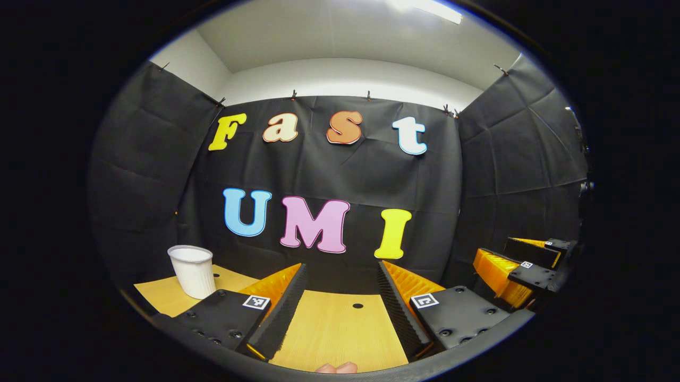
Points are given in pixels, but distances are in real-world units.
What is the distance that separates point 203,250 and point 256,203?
0.44 metres

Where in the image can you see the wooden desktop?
[335, 329]

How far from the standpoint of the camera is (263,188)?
2.962ft

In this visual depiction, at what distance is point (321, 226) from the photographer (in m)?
0.85

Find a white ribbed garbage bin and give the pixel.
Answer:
(192, 270)

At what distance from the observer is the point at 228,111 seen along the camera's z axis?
38.07 inches

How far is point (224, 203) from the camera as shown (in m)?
0.88

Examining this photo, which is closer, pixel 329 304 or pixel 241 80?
pixel 329 304

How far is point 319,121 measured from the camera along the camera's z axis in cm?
93.4

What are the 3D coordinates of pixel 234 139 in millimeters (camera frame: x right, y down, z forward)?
(-708, -416, 938)

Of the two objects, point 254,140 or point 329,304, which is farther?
point 254,140

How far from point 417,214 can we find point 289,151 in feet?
2.65

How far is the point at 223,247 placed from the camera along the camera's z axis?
849 millimetres

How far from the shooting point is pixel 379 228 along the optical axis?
2.716 ft

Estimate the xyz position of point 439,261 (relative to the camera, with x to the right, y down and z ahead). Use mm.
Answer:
(558, 432, 762)

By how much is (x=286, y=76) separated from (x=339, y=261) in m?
1.61

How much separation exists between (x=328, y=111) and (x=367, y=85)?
0.45 m

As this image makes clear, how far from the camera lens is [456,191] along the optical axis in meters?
0.80
